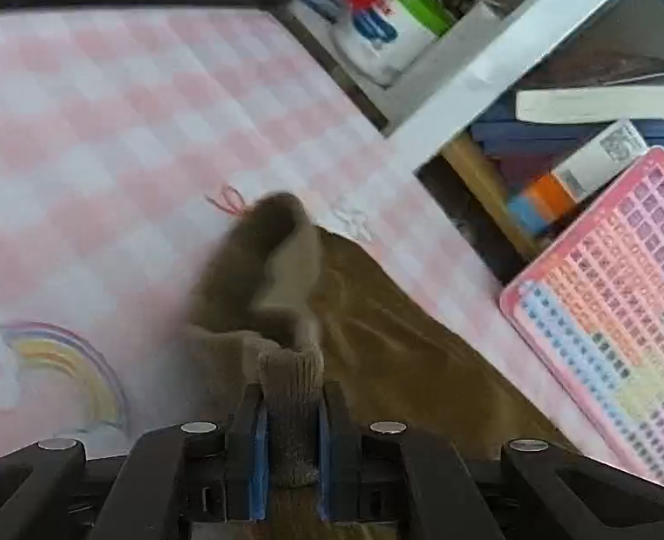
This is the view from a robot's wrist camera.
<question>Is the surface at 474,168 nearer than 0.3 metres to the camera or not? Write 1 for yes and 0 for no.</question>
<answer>0</answer>
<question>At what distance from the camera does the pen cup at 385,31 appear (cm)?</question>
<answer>61.9 centimetres</answer>
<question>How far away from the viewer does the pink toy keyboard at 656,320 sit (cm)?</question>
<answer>56.0 centimetres</answer>
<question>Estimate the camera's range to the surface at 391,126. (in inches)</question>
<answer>24.3 inches</answer>
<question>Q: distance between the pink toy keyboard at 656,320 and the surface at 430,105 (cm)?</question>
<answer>29.3 centimetres</answer>
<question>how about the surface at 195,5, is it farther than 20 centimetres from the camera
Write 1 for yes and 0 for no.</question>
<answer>1</answer>
